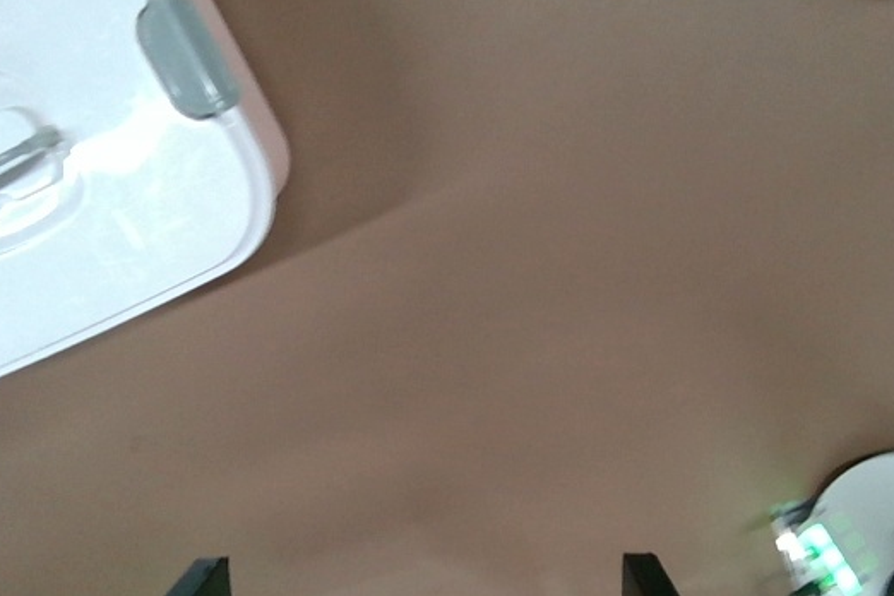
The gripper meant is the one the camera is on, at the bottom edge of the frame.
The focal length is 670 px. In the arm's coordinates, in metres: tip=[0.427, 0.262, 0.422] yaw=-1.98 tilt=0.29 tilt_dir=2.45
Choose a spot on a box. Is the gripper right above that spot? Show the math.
Box: pixel (74, 273)
Spot straight below the gripper: (494, 203)
Gap right in the image ≈ -0.276 m
Gap up in the image ≈ -0.016 m
Image right, in the arm's axes = (cos(yaw), sin(yaw)) = (cos(-1.98), sin(-1.98)) = (-0.398, -0.917)
Image up, in the arm's axes = (-sin(yaw), cos(yaw)) = (0.917, -0.398)
Move = gap right × image right + gap up × image up = -0.276 × (-0.398, -0.917) + (-0.016) × (0.917, -0.398) = (0.095, 0.259) m
Goal = tip + move = (0.427, 0.262) + (0.095, 0.259) = (0.522, 0.521) m
Distance to move = √(0.095² + 0.259²) = 0.276 m
Lined up (within 0.02 m)? 0.276 ≥ 0.02, so no
